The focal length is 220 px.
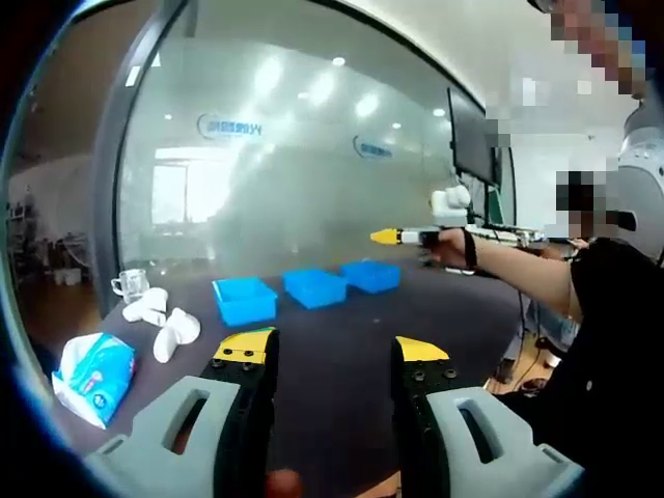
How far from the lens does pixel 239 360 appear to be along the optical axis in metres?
0.073

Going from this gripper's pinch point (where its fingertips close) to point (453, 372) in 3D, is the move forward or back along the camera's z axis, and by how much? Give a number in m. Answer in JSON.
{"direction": "back", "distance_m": 0.057}

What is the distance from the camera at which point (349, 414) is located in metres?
0.186

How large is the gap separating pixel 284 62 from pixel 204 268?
85.9cm

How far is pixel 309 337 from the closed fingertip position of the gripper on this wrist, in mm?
268

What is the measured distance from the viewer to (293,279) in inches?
21.73

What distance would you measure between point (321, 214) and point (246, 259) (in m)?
0.335

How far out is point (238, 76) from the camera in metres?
0.586

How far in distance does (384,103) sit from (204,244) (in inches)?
41.94

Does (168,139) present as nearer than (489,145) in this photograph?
Yes

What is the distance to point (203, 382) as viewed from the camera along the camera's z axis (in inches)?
2.21

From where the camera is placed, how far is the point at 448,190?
0.355 metres

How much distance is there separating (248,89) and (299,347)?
0.834 m

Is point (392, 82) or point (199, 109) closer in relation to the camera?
point (199, 109)

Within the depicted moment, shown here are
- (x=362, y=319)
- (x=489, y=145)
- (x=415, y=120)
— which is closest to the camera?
(x=362, y=319)

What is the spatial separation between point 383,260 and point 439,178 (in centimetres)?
71.2

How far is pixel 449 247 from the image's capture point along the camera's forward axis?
367 mm

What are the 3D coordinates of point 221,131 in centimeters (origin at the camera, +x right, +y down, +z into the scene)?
(-39.6, -37.5, 60.5)

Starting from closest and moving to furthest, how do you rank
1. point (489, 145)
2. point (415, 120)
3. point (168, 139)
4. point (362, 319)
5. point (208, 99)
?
1. point (362, 319)
2. point (168, 139)
3. point (208, 99)
4. point (489, 145)
5. point (415, 120)

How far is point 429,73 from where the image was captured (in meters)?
1.201

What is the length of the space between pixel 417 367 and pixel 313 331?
0.338 meters

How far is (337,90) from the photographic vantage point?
0.824 meters

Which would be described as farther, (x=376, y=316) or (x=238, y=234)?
(x=238, y=234)

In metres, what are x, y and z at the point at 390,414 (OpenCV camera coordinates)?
(0.058, 0.190, 0.182)

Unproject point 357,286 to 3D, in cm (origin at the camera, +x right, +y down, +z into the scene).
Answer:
(5.7, 13.4, 64.2)

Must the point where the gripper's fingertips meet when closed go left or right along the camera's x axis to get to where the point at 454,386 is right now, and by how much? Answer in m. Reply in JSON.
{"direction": "right", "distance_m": 0.045}

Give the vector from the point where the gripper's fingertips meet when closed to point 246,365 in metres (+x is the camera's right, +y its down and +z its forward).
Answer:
(-0.034, -0.001, -0.053)
